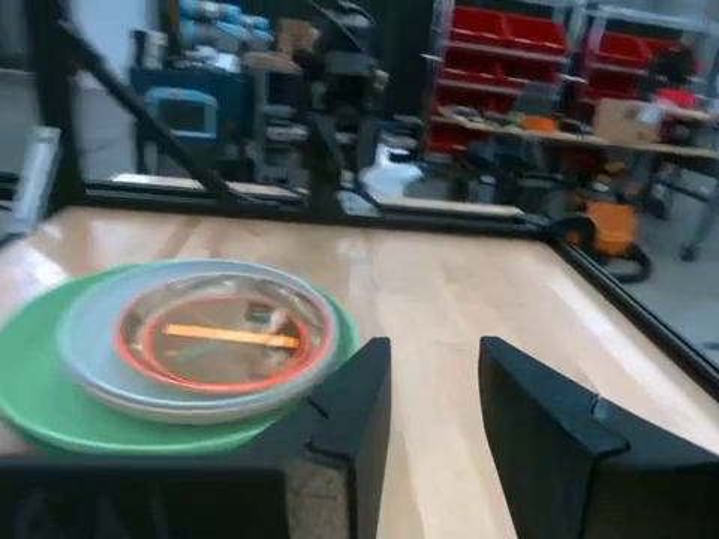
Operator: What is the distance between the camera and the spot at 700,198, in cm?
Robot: Close to 351.8 cm.
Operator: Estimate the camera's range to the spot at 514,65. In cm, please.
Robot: 367.5 cm.
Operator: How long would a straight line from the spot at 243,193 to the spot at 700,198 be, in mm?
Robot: Looks like 3949 mm.
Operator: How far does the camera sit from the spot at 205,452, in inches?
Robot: It's about 10.4 in away.
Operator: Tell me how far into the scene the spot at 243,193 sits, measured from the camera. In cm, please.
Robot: Somewhere near 72.2 cm.
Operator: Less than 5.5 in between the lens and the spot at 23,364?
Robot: nope
